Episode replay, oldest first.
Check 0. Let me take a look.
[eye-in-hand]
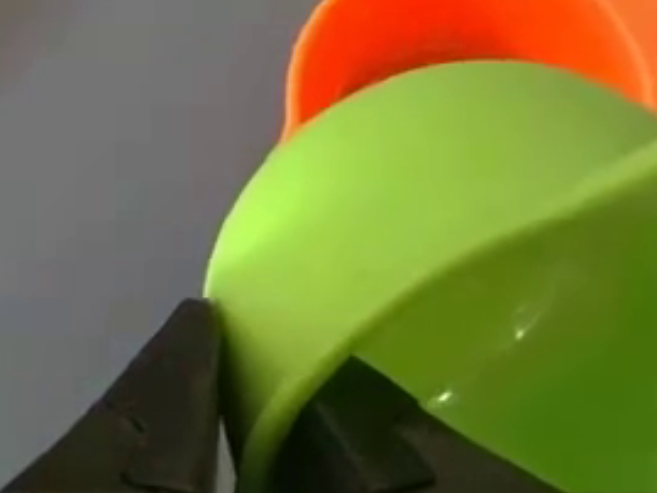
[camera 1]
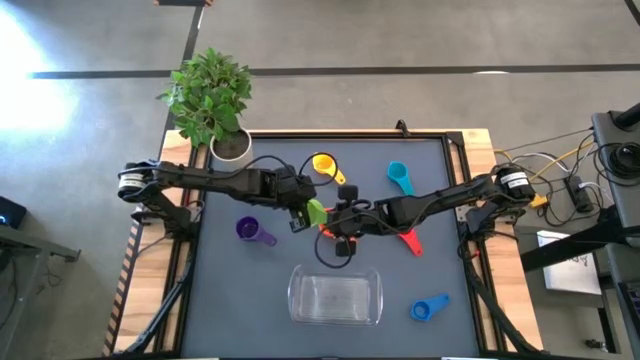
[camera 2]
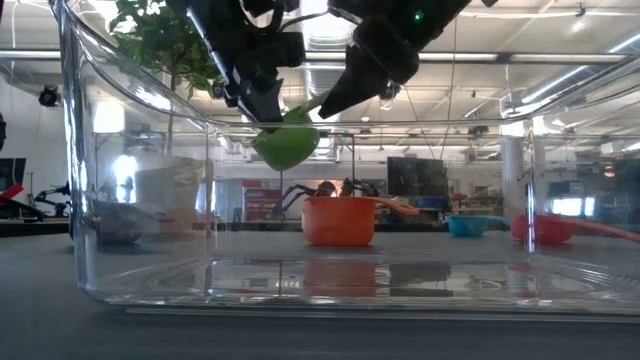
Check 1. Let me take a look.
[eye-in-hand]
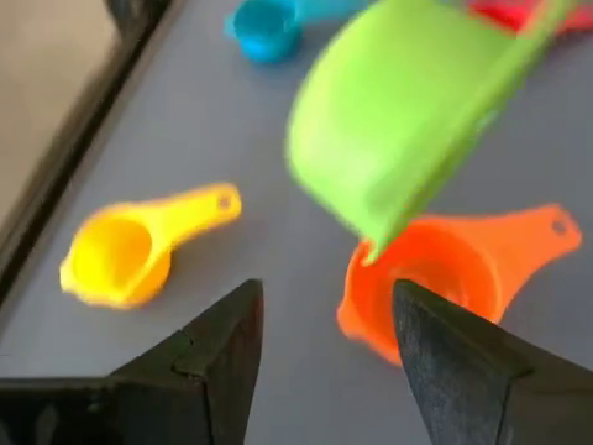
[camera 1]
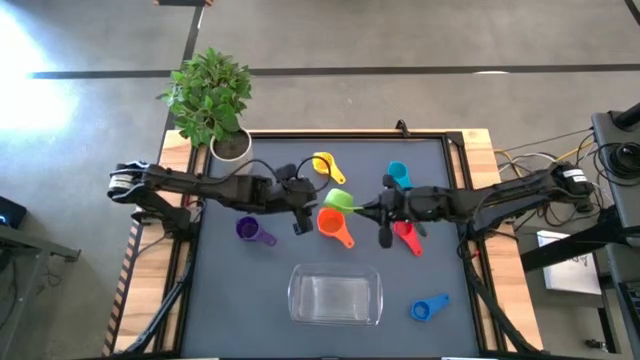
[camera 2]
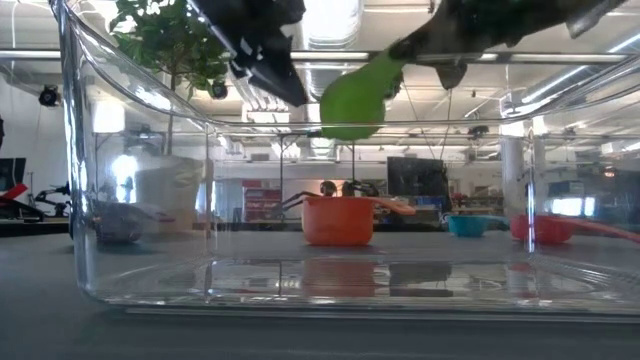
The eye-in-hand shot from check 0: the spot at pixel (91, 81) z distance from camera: 0.241 m
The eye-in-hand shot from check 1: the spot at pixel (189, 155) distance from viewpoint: 0.364 m
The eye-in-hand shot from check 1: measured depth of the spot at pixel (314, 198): 0.319 m
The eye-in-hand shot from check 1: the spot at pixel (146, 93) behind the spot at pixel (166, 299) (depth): 0.102 m
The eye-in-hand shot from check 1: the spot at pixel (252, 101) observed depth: 0.375 m
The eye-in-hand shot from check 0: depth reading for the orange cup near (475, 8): 0.209 m
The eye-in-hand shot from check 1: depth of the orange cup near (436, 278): 0.253 m
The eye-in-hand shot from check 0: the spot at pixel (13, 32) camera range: 0.241 m
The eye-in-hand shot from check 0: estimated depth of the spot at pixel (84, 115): 0.239 m
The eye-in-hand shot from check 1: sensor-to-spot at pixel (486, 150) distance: 0.305 m
